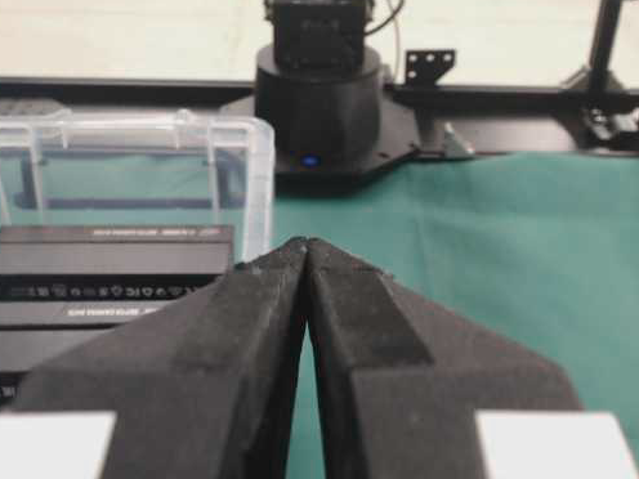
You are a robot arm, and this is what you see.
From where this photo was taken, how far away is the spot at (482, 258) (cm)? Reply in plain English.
It's 64.9cm away.

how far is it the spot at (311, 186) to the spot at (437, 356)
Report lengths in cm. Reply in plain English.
It's about 62.2cm.

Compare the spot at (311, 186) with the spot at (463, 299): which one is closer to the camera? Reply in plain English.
The spot at (463, 299).

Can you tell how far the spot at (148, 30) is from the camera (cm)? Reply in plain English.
The camera is 320.1cm from the spot at (148, 30).

